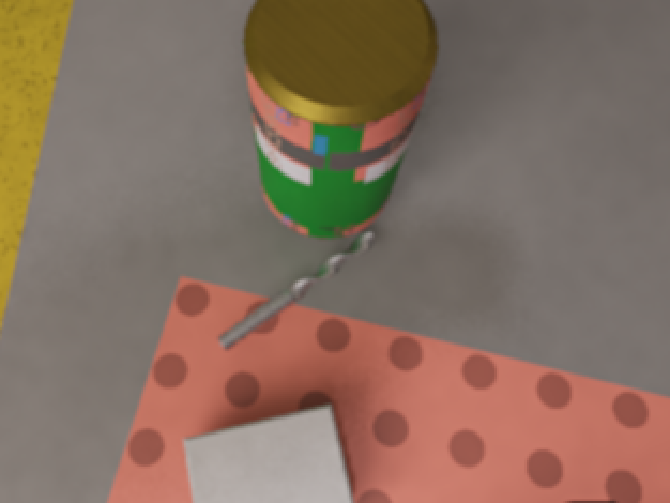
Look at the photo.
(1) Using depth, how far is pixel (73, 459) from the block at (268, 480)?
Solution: Roughly 93 millimetres.
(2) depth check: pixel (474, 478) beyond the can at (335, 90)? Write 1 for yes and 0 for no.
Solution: 1
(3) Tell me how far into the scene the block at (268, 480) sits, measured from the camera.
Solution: Roughly 257 millimetres.
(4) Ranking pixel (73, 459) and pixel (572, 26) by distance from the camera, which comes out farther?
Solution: Pixel (572, 26).
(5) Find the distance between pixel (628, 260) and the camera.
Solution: Roughly 328 millimetres.
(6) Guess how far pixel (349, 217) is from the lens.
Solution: Roughly 294 millimetres.
